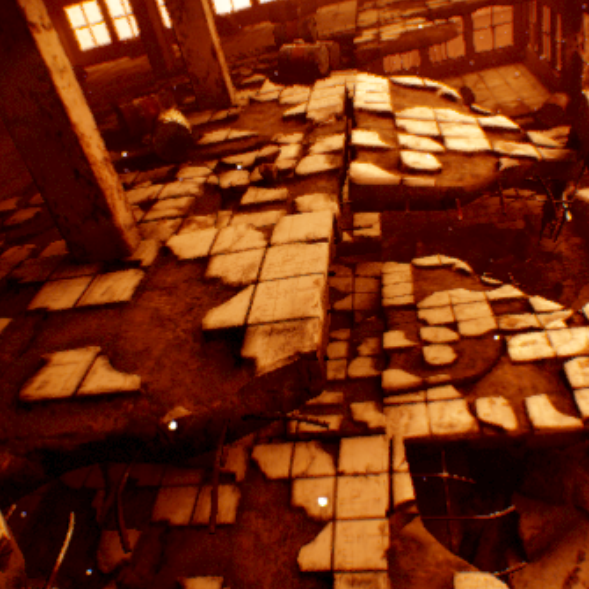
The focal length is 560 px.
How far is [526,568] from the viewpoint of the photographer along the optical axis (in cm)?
719

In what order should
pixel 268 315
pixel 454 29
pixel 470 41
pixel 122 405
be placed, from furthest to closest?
pixel 470 41 → pixel 454 29 → pixel 268 315 → pixel 122 405

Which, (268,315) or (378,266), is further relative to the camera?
(378,266)

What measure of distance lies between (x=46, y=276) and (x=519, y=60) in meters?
17.1

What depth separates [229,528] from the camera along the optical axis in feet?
21.1

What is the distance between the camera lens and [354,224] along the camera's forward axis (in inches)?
454

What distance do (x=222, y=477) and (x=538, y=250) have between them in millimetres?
10272

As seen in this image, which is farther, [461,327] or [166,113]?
[461,327]

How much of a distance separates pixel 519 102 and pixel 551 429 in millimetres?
11030

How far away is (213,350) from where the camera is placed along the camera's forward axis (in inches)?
160

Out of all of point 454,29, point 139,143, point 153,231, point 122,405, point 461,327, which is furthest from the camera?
point 454,29

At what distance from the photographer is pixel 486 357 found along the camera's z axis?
7.73 meters

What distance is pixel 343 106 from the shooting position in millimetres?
8129

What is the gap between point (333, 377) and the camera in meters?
8.12

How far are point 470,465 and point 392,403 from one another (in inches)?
89.1

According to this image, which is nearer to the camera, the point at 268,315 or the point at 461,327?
the point at 268,315

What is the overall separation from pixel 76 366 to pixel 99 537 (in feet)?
11.9

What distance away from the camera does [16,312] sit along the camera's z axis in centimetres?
516

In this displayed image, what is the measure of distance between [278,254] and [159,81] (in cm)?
1037

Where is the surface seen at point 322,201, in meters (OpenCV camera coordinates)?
(0.28, -0.94, 5.55)

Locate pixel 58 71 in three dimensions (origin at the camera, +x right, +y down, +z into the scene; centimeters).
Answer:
(-199, -189, 461)

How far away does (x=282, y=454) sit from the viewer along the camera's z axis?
278 inches

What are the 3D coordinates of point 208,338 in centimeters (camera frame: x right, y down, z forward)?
(-64, 31, 414)
